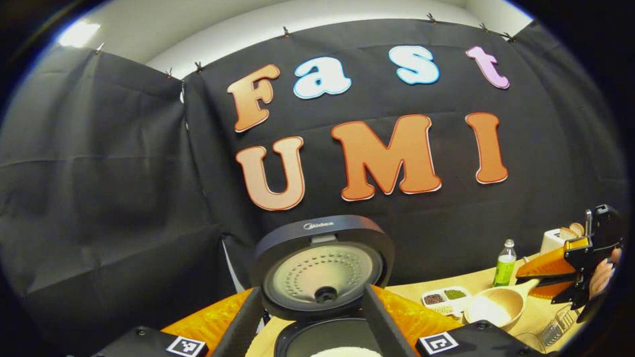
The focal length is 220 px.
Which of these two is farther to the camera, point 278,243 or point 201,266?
point 201,266

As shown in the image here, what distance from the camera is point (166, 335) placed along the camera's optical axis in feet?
0.163

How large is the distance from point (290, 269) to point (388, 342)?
0.239m

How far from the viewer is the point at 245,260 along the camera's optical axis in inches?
36.92

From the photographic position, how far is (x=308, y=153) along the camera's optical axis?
0.788m

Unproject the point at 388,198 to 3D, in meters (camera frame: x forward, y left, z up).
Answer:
(0.703, -0.244, -0.075)

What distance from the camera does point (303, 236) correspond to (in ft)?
0.817

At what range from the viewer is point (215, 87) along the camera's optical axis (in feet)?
3.125

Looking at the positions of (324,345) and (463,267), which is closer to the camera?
(324,345)

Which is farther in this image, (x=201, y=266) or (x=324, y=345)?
(x=201, y=266)

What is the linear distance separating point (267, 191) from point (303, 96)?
46.0 centimetres

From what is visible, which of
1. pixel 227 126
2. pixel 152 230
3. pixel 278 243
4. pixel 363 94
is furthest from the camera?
pixel 227 126

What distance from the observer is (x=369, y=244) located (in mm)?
271

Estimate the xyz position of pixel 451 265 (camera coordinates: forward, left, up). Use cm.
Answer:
(61.3, -49.9, -34.0)

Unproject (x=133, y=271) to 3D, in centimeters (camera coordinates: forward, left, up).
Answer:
(41.6, 56.9, -30.7)

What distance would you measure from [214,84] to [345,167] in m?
0.864

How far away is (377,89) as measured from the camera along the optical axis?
2.327 feet

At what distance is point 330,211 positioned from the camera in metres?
0.759

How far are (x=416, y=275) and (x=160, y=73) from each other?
5.287ft

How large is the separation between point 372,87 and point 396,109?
0.434 feet

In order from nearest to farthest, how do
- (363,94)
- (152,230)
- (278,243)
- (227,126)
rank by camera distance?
(278,243)
(152,230)
(363,94)
(227,126)

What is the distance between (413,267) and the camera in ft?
2.182

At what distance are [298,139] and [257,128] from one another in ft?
0.682
